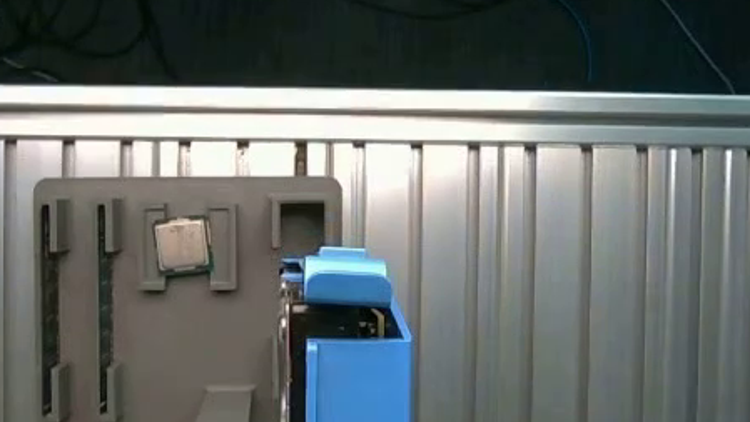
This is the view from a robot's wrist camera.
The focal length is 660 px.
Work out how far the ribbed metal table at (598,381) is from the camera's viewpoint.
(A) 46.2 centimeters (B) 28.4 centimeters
A
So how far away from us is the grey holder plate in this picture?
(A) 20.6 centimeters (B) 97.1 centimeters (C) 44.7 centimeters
C
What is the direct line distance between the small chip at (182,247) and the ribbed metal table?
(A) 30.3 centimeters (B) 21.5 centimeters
A
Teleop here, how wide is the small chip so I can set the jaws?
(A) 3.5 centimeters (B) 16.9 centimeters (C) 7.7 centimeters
A
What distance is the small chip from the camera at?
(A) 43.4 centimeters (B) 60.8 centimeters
A
